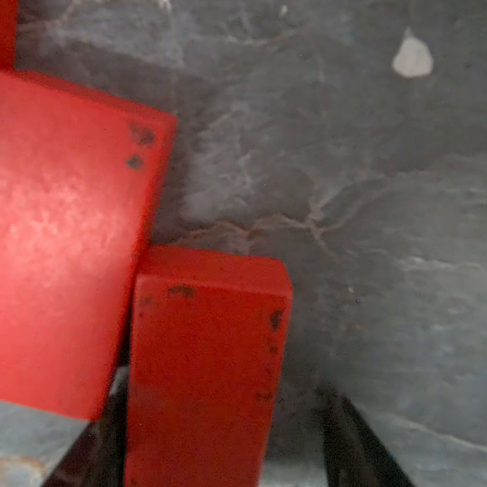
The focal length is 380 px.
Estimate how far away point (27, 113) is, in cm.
6.2
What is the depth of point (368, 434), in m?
0.077
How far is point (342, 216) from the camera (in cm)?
8.3
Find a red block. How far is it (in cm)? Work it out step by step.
Pixel: (201, 383)
Edges: (128, 382), (274, 402)
Apparent size = sqrt((274 - 128)^2 + (402 - 382)^2) = 147 px
True size ≈ 2.9 cm
Distance from the camera = focal length * true size / apparent size = 380 * 2.9 / 147 = 7.5 cm
